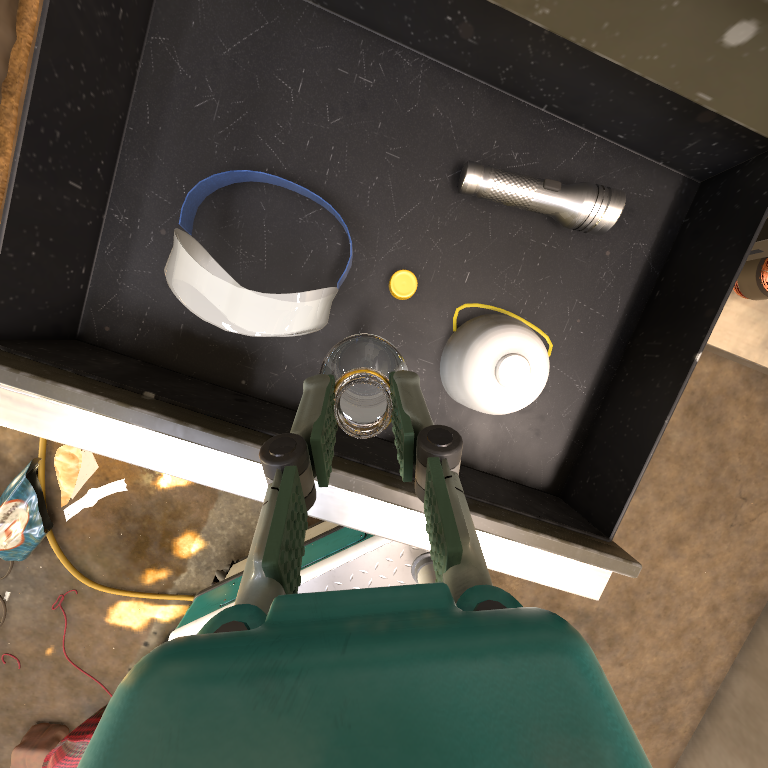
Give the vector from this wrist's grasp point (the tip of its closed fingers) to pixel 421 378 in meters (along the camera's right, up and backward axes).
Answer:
(0.053, 0.019, -0.236)

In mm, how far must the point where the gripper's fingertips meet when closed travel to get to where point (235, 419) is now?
195

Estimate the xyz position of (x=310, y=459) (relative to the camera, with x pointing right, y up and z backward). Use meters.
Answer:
(-0.027, -0.028, -0.115)

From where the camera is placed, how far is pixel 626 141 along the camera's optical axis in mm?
339

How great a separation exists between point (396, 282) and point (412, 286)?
0.059 feet

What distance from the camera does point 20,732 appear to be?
0.908 metres

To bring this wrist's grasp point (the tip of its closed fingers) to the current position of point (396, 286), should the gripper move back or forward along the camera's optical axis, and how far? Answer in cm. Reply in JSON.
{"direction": "forward", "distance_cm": 20.7}

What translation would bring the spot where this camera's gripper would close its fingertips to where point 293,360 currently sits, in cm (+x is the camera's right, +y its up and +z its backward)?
(-9.5, 4.0, -22.5)

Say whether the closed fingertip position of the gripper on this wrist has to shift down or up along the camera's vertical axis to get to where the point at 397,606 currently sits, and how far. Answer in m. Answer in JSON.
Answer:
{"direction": "down", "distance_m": 0.025}

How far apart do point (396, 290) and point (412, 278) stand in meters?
0.022

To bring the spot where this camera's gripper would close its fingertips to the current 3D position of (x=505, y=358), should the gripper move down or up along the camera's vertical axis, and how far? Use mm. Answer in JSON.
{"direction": "up", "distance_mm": 38}

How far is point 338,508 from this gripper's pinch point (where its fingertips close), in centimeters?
17.0

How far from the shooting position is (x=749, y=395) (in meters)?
0.879

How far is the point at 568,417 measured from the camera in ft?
1.276

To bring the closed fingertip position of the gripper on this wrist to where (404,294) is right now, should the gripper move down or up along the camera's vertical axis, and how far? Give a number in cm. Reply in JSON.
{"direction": "up", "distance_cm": 11.1}

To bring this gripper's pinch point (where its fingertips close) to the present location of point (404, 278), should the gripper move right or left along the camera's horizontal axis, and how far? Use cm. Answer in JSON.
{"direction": "right", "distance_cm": 3.1}

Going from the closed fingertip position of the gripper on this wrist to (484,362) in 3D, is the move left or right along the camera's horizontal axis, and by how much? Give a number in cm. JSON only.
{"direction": "right", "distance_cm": 11.0}

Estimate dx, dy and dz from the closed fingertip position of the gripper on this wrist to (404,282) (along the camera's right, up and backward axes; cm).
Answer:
(3.1, 12.4, -20.7)

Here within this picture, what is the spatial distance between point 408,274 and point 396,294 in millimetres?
25

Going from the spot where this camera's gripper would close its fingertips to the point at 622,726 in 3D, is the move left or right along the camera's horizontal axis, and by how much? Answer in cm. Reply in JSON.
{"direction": "right", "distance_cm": 3.8}
